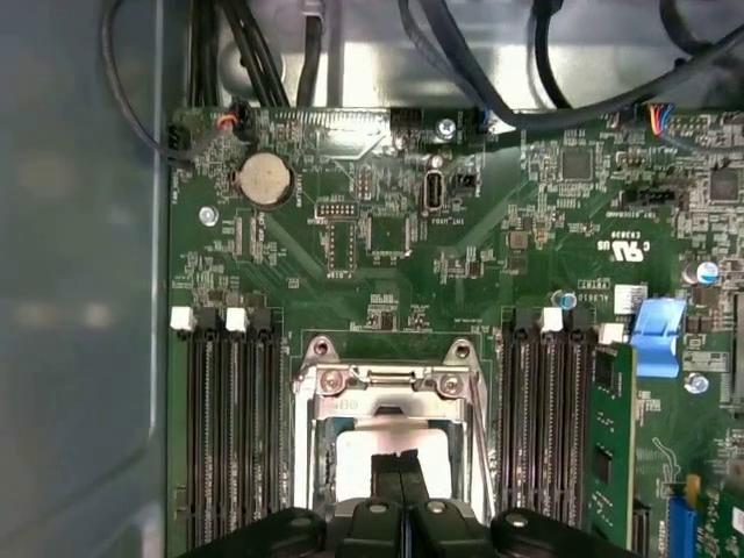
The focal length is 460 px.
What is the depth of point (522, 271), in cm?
18.2
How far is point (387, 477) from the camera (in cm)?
13.3
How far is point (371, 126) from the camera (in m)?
0.18
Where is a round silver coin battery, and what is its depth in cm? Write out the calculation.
Pixel: (264, 177)
Edges: (246, 160), (283, 197)
Span in the image = sqrt((283 - 246)^2 + (197 - 160)^2) = 52 px
Actual span: about 2.1 cm
Depth = focal length * actual span / span in the image = 460 * 2.1 / 52 = 18.6 cm
